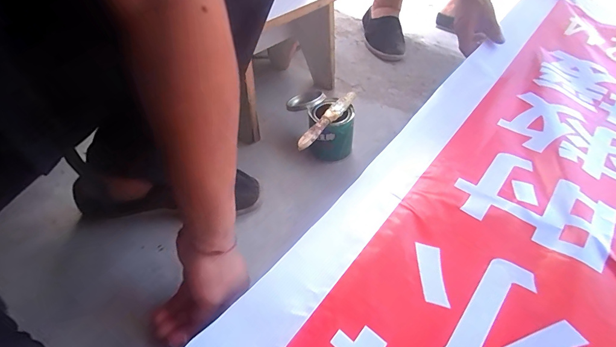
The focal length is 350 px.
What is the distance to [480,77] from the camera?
2.132ft

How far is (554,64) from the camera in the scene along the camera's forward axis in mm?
638

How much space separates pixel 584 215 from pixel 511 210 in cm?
8.7

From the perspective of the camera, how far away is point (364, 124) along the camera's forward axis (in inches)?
29.05

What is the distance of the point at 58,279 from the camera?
48.9cm

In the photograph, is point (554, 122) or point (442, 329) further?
point (554, 122)

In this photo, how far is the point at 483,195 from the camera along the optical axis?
0.463 meters

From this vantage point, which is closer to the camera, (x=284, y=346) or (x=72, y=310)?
(x=284, y=346)

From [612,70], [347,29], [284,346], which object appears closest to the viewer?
[284,346]

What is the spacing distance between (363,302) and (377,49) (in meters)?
0.721

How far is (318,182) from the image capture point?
2.003ft

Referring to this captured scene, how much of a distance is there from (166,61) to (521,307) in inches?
16.95

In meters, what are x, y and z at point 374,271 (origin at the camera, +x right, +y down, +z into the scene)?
(0.079, 0.115, 0.414)

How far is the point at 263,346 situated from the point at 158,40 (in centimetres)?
30.2

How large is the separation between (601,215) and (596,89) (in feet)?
1.051

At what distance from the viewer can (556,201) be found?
1.434 feet

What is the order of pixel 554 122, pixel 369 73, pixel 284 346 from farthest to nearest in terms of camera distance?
pixel 369 73
pixel 554 122
pixel 284 346

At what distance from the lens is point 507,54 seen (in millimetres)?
652

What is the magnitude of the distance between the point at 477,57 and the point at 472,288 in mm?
468

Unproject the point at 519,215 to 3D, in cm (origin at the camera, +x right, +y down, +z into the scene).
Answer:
(27.6, 5.5, 43.8)

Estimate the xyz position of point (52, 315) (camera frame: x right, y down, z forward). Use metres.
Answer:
(-0.303, 0.169, 0.457)

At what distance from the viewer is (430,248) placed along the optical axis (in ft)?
1.407

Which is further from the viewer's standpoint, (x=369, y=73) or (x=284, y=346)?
(x=369, y=73)
